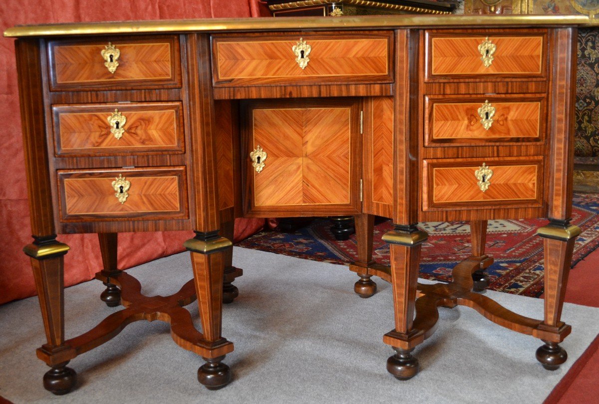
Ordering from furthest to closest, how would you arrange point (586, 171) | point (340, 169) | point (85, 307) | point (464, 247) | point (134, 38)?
point (586, 171)
point (464, 247)
point (85, 307)
point (340, 169)
point (134, 38)

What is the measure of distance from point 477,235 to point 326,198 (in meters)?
0.76

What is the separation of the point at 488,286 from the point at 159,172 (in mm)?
1622

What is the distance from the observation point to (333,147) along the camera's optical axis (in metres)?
2.02

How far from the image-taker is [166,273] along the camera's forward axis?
2895 mm

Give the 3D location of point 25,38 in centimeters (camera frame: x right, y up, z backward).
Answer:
(-76, 45, -161)

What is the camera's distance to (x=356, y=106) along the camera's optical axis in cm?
198

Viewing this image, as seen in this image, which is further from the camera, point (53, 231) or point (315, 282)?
point (315, 282)

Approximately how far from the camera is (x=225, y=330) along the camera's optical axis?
215 cm

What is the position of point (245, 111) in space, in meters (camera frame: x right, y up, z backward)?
(-0.18, 0.30, -1.97)

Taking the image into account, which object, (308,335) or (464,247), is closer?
(308,335)

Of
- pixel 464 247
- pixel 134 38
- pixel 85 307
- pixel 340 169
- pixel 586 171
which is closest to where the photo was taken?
pixel 134 38

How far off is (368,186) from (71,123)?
97 centimetres

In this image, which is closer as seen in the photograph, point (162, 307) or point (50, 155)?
point (50, 155)

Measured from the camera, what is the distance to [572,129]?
1733mm

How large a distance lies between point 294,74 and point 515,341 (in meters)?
1.19

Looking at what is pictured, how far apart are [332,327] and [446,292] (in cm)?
44

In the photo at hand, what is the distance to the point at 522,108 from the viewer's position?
1.71 meters

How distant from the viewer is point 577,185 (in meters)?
5.29

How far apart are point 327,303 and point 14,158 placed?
1478 millimetres

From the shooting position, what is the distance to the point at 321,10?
2996 mm

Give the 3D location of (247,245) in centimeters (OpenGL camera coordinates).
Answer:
(-31, -26, -351)

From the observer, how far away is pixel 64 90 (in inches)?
65.1
